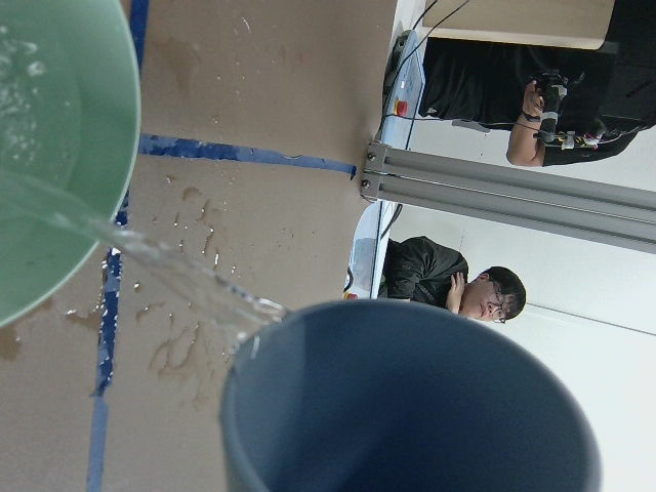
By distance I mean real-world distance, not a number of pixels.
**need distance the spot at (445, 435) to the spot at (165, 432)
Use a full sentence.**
The vector from the spot at (445, 435) to the spot at (165, 432) has a length of 21.8 centimeters.

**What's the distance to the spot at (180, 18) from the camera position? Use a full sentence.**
The estimated depth of the spot at (180, 18) from the camera is 23.3 centimeters.

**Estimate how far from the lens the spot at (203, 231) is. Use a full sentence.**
In this image, the depth of the spot at (203, 231) is roughly 29.4 centimeters.

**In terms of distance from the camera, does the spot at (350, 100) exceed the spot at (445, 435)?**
yes

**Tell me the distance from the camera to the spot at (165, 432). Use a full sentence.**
In camera coordinates, the spot at (165, 432) has a depth of 30.3 centimeters.

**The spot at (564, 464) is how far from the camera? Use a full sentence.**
The camera is separated from the spot at (564, 464) by 12.0 centimeters.

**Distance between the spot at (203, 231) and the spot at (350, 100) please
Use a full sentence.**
In the real scene, the spot at (203, 231) and the spot at (350, 100) are separated by 25.4 centimeters, point to point.

